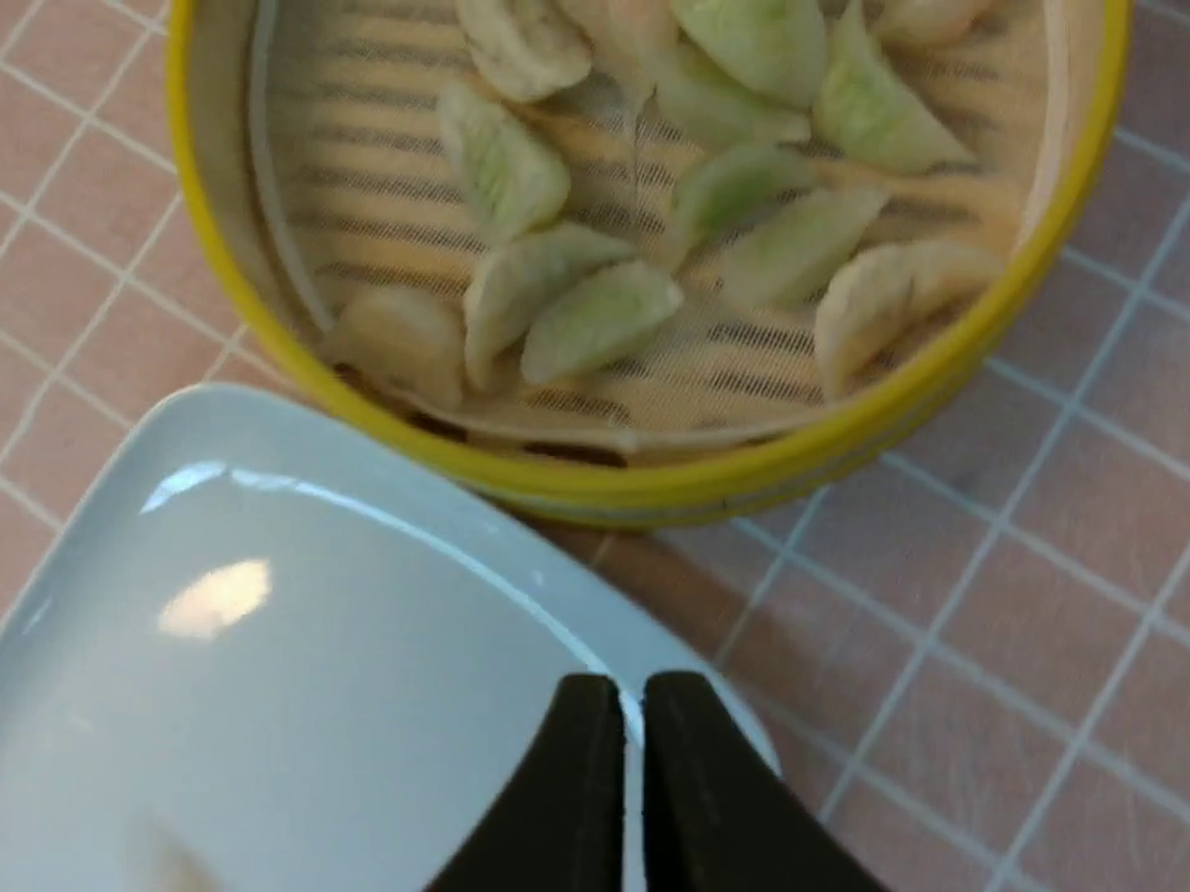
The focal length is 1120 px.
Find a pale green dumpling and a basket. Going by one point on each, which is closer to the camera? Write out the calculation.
Pale green dumpling: pixel (873, 119), depth ~ 31.4 cm
Basket: pixel (334, 177), depth ~ 35.0 cm
Compare the depths: 31.4 < 35.0
Answer: pale green dumpling
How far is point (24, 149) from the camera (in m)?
0.402
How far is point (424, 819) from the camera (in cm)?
33.6
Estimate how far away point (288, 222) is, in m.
0.345
